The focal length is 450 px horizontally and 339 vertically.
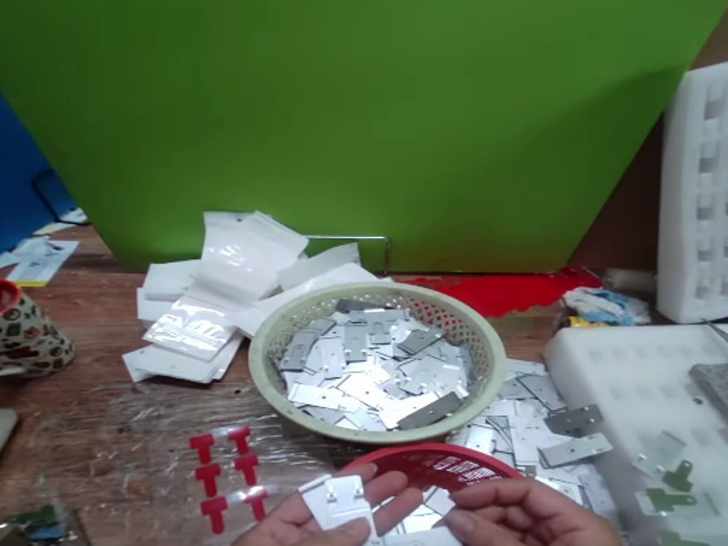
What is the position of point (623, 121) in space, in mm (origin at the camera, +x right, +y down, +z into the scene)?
(265, -200, 485)

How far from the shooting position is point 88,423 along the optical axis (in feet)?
1.389

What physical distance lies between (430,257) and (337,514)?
472 millimetres

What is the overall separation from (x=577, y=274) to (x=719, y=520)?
444 mm

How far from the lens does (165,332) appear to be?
483mm

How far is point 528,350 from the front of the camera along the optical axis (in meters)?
0.514

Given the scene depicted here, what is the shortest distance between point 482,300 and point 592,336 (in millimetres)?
170

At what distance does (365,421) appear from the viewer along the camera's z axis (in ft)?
1.236

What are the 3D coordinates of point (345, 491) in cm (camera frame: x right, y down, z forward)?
(-1.1, 17.5, 24.4)

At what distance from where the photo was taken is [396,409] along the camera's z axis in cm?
38.1

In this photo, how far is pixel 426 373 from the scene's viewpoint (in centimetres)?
41.9

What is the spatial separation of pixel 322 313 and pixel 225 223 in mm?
181

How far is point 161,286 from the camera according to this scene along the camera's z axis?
0.537 m

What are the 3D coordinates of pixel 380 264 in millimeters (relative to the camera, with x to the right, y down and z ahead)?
(23, -11, 602)

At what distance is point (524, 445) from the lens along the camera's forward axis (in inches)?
15.24

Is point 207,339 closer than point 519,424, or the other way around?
point 519,424

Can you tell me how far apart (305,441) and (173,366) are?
17.4cm

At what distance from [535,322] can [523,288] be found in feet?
0.281

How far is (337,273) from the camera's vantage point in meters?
0.562
